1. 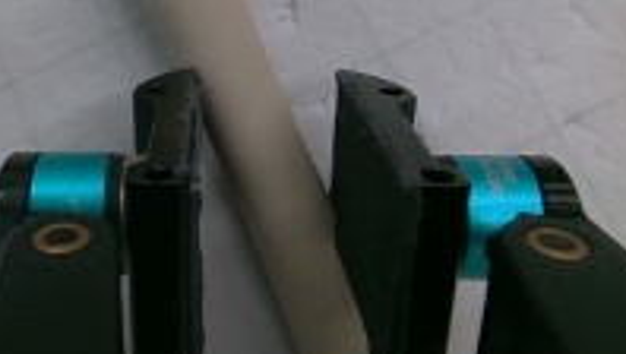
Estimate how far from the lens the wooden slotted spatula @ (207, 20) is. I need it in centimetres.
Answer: 9.4
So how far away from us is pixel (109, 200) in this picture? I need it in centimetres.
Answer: 7.2
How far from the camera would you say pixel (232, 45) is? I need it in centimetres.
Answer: 9.4
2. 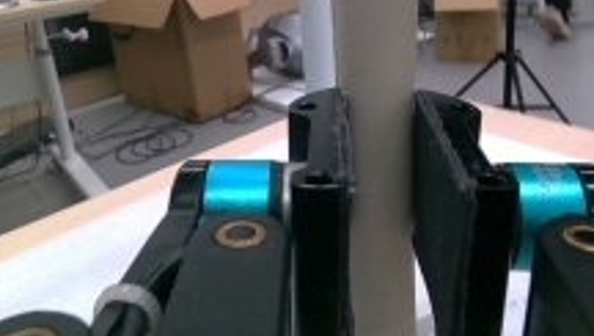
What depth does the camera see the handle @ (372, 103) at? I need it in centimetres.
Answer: 8.7
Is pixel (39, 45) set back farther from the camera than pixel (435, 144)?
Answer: yes
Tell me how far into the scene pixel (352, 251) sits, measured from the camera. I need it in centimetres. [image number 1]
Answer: 8.8
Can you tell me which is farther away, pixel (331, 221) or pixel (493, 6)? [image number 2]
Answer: pixel (493, 6)
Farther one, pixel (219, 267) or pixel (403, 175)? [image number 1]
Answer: pixel (219, 267)
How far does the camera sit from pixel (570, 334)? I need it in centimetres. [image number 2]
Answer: 6.3
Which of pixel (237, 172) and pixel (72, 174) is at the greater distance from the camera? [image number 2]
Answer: pixel (72, 174)
